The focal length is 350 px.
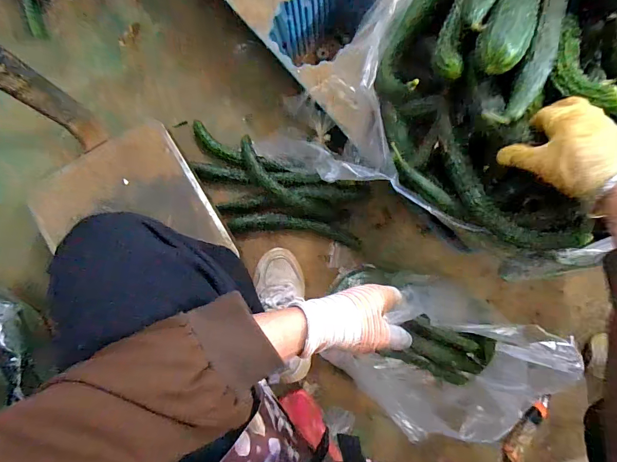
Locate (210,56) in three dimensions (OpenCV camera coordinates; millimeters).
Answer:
(-225, -400, 798)

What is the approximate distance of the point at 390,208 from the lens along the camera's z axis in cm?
75.4

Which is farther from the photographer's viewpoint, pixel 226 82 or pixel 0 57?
pixel 226 82

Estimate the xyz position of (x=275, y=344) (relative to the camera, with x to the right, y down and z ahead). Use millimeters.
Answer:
(-29, 96, 301)

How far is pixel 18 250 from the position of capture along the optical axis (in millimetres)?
850

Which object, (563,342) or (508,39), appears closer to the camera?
(508,39)

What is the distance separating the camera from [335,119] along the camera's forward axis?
63.6 centimetres

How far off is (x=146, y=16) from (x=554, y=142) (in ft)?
2.78

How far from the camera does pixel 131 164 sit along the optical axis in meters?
0.67

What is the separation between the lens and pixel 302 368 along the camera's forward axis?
662mm

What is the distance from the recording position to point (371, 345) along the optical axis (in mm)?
334

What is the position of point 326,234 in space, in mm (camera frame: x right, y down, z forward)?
(37, 8, 750)

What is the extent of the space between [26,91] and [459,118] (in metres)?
0.65

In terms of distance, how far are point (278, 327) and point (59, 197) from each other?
59.2cm

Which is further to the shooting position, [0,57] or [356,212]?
[356,212]

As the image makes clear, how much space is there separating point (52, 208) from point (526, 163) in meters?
0.77

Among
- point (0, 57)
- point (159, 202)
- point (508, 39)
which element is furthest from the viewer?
point (159, 202)

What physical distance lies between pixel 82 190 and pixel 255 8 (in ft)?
1.54

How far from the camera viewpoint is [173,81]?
0.79 meters

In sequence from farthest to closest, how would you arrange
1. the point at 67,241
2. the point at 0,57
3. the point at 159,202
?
the point at 159,202
the point at 0,57
the point at 67,241

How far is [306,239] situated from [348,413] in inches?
14.44

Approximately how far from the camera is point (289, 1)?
648 millimetres

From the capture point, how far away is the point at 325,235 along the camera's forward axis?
2.464 ft
